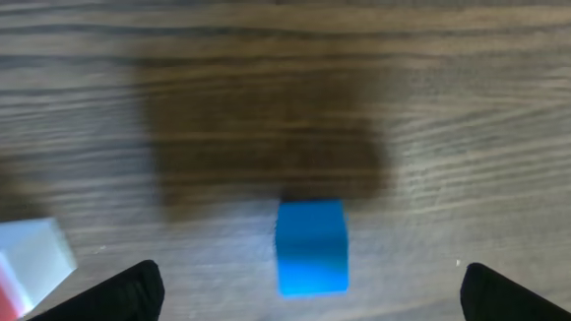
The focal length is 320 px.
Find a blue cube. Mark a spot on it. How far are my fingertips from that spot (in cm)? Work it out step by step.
Where the fingertips would meet: pixel (314, 279), depth ≈ 9.9 cm
Blue cube: pixel (312, 245), depth ≈ 11.1 cm
Ahead = object depth - fingertip depth = 11.1 - 9.9 = 1.2 cm
Right of the fingertips ≈ -0.1 cm
Down from the fingertips ≈ -0.8 cm
Straight-line distance = √(ahead² + right² + down²) = √(1.2² + (-0.1)² + (-0.8)²) = 1.4 cm
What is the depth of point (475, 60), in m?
0.119
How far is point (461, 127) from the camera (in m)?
0.126
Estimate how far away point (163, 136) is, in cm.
12.2
